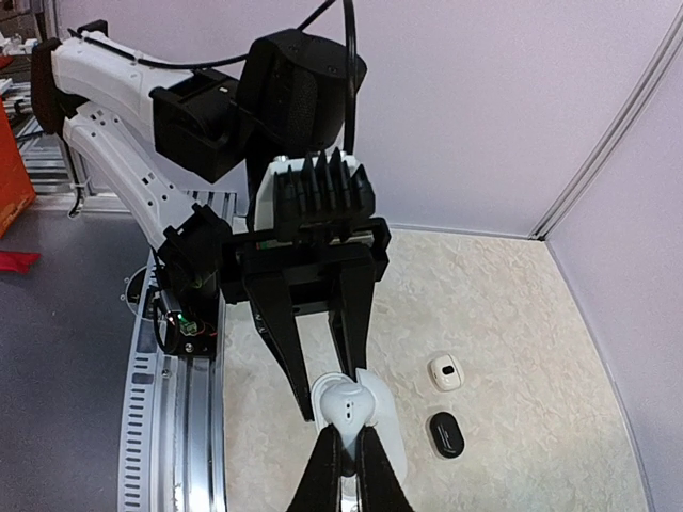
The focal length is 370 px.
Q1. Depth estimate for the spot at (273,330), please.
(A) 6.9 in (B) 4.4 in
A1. A

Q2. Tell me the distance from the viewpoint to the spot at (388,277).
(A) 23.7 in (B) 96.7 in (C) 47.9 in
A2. A

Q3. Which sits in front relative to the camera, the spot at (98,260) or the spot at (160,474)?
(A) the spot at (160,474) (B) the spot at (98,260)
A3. A

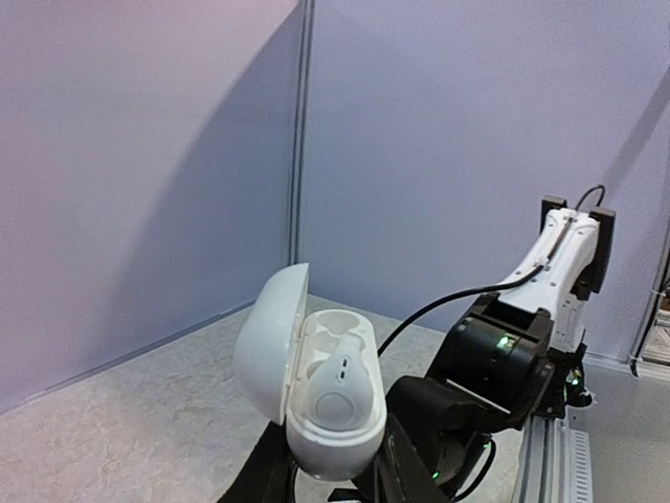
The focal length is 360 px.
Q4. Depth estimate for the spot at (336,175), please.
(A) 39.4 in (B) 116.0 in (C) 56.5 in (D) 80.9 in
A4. A

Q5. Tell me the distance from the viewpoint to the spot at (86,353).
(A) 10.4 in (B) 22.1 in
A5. B

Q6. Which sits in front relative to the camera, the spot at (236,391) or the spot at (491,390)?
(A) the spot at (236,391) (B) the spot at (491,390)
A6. B

